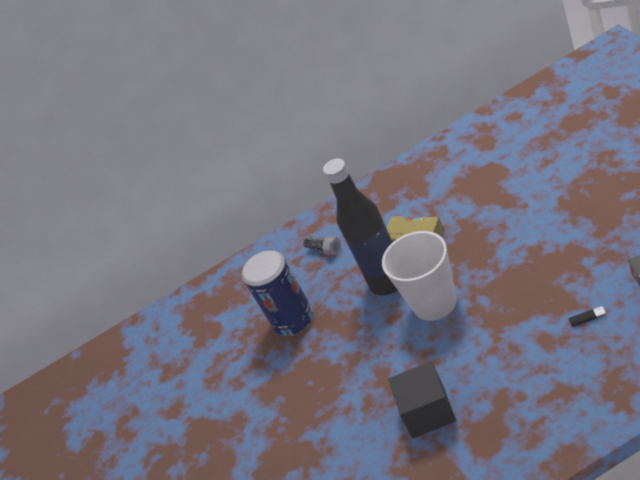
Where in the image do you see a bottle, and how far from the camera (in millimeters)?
[361, 227], 1379 millimeters

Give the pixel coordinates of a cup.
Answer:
(415, 262)

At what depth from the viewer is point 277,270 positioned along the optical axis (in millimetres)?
1407

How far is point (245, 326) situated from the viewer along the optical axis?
1532 mm

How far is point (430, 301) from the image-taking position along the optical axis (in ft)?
4.49

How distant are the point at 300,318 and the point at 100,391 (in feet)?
1.12

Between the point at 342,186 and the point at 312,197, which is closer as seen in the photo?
the point at 342,186

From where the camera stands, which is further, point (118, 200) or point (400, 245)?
point (118, 200)

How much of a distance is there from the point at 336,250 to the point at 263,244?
14.7cm

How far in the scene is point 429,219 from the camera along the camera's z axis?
150.5cm

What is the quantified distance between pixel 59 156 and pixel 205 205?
0.940ft

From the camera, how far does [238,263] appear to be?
5.386 feet

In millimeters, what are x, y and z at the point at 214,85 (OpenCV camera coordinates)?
(-179, -262, 1711)

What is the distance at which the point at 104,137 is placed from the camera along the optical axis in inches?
66.27

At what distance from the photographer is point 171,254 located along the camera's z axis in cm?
186.1

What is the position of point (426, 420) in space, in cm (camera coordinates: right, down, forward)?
(13.3, 22.5, 125.8)

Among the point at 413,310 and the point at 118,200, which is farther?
the point at 118,200

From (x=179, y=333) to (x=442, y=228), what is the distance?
44.0cm

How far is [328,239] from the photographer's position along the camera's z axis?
5.098 feet
